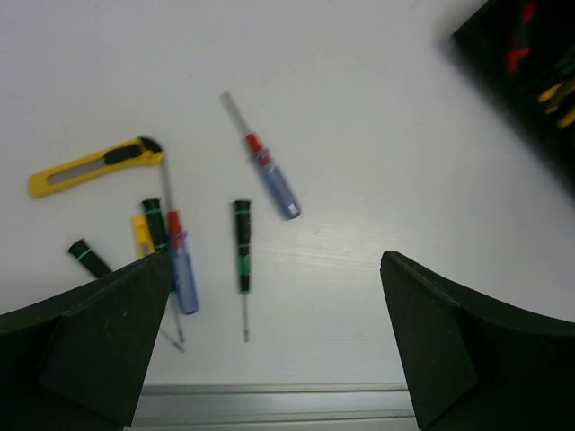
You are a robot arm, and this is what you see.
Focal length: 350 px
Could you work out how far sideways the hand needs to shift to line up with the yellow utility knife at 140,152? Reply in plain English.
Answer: I'd say 141mm left.
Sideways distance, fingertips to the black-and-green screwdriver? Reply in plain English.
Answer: 42mm left to line up with the black-and-green screwdriver.
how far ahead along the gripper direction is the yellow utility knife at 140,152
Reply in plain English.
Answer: Around 187mm to go.
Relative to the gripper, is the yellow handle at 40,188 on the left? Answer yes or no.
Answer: Yes.
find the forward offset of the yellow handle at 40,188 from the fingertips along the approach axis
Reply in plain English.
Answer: Roughly 146mm ahead of the tips.
